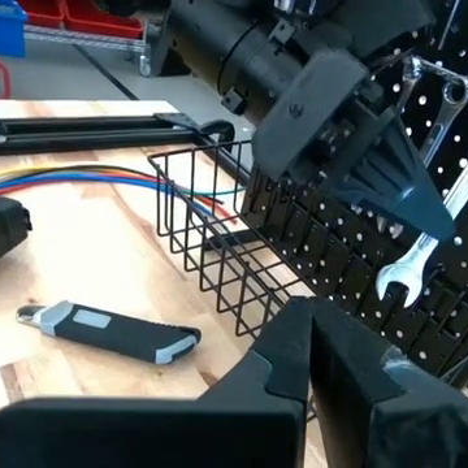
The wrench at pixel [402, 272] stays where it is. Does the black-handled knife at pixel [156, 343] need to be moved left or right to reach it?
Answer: right
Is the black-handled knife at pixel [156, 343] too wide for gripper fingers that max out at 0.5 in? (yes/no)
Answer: yes
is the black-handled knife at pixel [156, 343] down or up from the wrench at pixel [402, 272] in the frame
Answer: down
